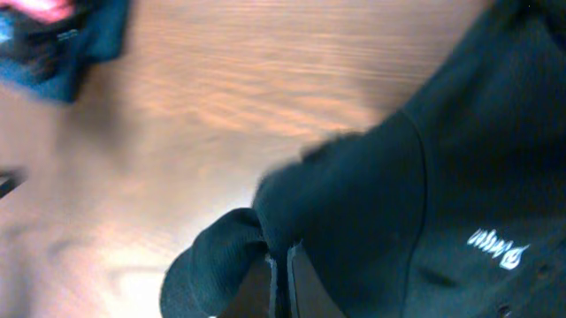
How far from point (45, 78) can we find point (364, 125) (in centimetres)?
44.8

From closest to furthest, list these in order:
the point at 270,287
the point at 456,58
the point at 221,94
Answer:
1. the point at 270,287
2. the point at 456,58
3. the point at 221,94

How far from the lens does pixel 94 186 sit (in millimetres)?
403

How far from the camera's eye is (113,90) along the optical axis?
1.360ft

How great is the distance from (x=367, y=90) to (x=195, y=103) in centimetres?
21.5

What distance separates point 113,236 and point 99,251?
0.031 meters

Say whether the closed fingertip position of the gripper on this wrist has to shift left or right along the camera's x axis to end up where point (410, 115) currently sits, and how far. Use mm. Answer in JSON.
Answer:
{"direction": "right", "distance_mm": 134}

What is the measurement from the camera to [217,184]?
35.1cm

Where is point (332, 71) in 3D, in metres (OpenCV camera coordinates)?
(0.060, -0.098, 0.327)

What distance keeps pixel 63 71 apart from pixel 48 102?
0.267 ft

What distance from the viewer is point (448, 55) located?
29.5 centimetres

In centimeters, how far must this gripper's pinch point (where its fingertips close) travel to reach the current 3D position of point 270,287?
2.8

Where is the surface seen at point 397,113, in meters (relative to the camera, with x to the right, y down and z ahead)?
(0.123, -0.046, 0.300)

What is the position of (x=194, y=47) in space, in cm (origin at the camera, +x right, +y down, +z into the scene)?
(-11.6, -14.9, 38.5)

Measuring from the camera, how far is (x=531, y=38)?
270 mm

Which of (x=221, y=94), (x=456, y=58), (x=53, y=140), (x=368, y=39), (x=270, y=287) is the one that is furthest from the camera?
(x=53, y=140)

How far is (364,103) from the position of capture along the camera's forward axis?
0.313 m

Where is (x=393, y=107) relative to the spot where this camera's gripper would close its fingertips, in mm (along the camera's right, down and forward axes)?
(121, -89, 210)

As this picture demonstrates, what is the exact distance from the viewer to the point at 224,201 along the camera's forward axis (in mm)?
345

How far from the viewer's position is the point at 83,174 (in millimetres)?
412

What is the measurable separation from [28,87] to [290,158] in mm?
436

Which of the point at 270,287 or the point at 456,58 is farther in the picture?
the point at 456,58

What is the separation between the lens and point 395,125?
29.6 centimetres

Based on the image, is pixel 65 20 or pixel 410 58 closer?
pixel 410 58

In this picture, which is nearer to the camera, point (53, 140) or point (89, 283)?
point (89, 283)

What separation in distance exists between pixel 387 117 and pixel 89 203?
0.410m

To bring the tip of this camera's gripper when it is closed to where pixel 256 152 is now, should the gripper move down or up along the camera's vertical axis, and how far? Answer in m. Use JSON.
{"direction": "up", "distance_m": 0.041}
